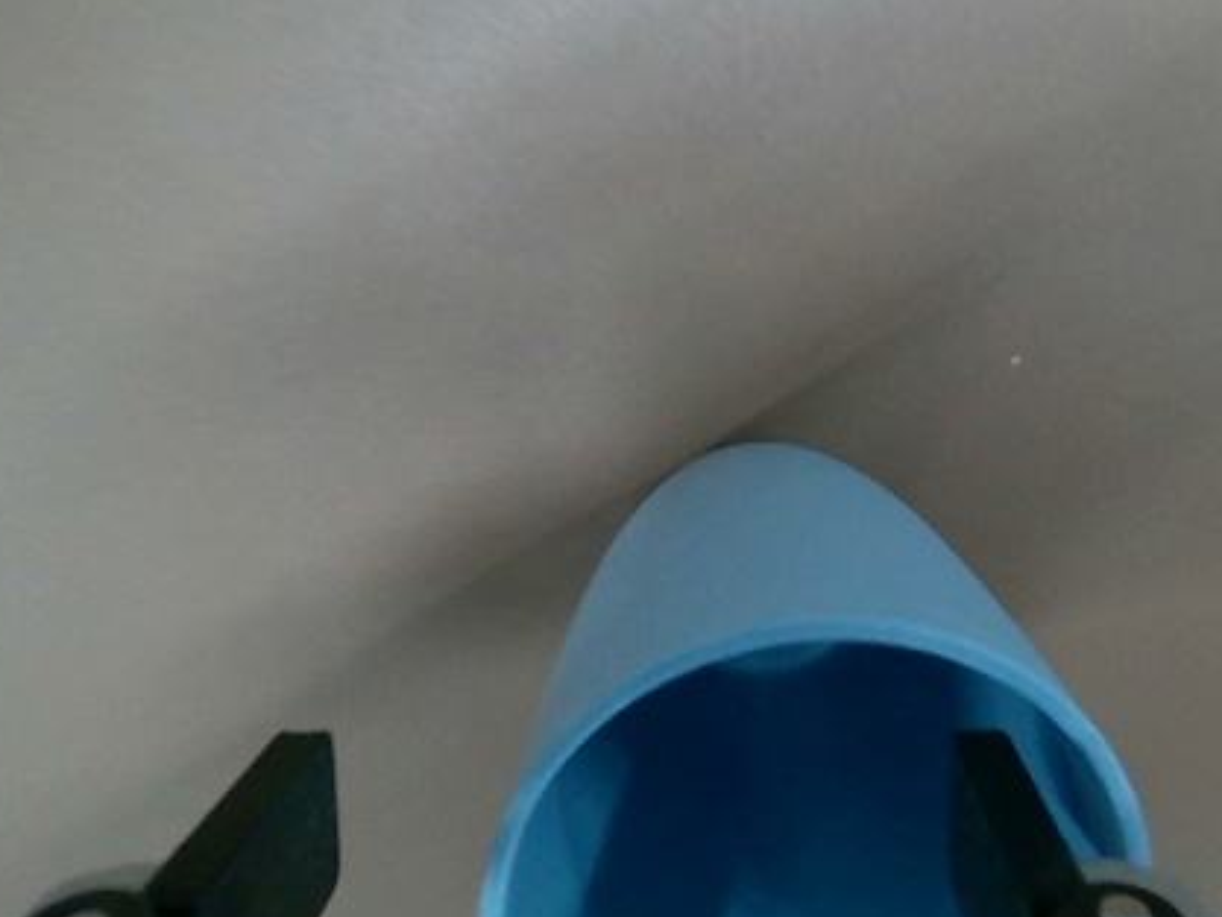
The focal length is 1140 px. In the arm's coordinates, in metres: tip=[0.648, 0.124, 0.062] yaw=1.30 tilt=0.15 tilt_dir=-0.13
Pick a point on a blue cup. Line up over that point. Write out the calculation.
Blue cup: at (722, 851)
Spot straight below the gripper: (656, 576)
Error right in the picture ≈ 0.012 m
Error up in the picture ≈ -0.052 m
Picture right, in the arm's axes = (cos(yaw), sin(yaw)) = (cos(1.30), sin(1.30)) = (0.267, 0.964)
Picture up, in the arm's axes = (-sin(yaw), cos(yaw)) = (-0.964, 0.267)
Move = error right × picture right + error up × picture up = 0.012 × (0.267, 0.964) + (-0.052) × (-0.964, 0.267) = (0.053, -0.002) m
New position = tip + move = (0.648, 0.124) + (0.053, -0.002) = (0.701, 0.122) m
Length of the move = √(0.053² + (-0.002)²) = 0.053 m
Already lined up (within 0.02 m)? 0.053 ≥ 0.02, so no
